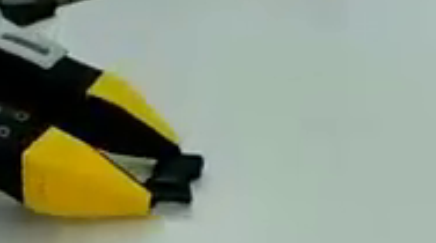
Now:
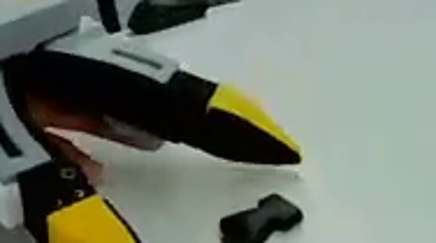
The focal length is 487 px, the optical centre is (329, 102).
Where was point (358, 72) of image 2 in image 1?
[198, 72]
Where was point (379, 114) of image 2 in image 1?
[214, 116]
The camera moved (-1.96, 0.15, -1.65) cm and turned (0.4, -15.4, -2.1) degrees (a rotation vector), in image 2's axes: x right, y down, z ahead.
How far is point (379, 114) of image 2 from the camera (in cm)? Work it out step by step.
Same point in image 1: (214, 116)
Lens distortion: small
Corrected for the turn = (214, 116) rotated by (-0.4, 15.4, 2.1) degrees = (346, 117)
Parallax in x = 346 − 379 = -33 px
Pixels from centre = 346 − 329 = 17 px
Depth = (focal length × move right − pixels from centre × move ahead) / parallax = (487 × (-1.96) − 17 × (-1.65)) / (-33) = (-954.52 − (-28.05)) / (-33) = -926.47 / (-33) = 28.1 cm
